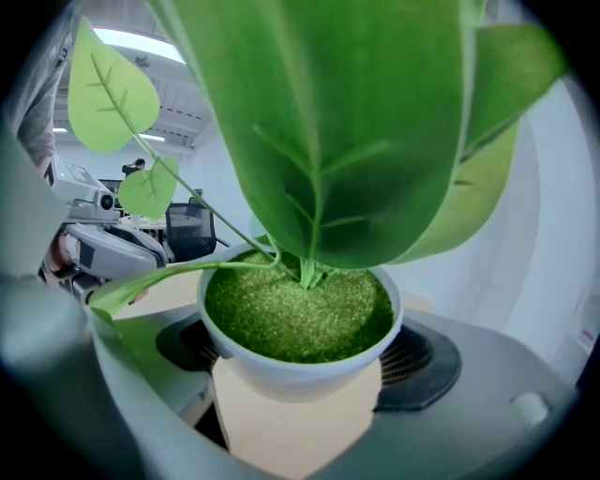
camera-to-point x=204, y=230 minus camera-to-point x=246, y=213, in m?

approx. -0.19 m

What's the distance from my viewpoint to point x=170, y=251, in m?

approx. 0.78 m

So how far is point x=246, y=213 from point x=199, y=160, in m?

approx. 2.64 m

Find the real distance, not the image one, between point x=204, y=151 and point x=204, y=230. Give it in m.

approx. 2.38 m

